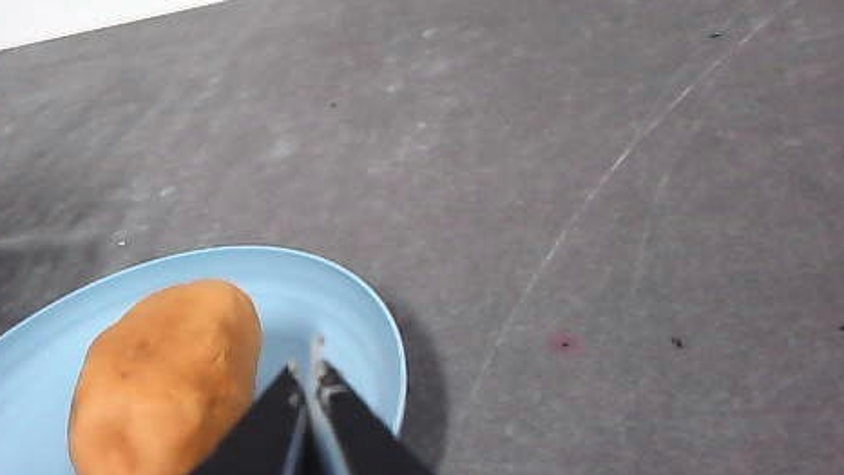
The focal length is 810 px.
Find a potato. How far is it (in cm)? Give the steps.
Position in the image: (163, 388)
Edge pixels: (76, 472), (249, 299)
Span in pixels = √((249 - 76)² + (472 - 299)²) = 245 px
Actual span ≈ 8.3 cm
Distance = focal length · actual span / span in pixels = 810 · 8.3 / 245 = 27.4 cm
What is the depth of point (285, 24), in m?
0.69
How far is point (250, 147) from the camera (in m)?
0.51
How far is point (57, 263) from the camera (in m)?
0.46
